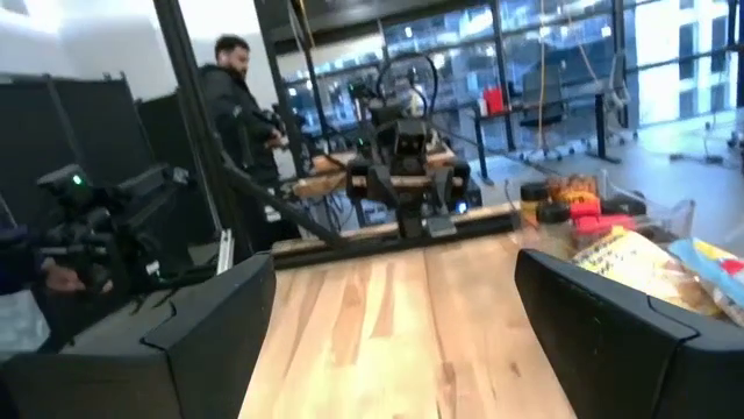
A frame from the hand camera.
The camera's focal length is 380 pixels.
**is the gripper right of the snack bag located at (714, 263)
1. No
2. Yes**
1

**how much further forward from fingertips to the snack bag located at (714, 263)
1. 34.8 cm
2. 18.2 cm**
2

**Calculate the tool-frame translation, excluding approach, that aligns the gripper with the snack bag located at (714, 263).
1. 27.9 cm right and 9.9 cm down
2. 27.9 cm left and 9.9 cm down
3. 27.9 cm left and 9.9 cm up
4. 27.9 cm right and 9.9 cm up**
1

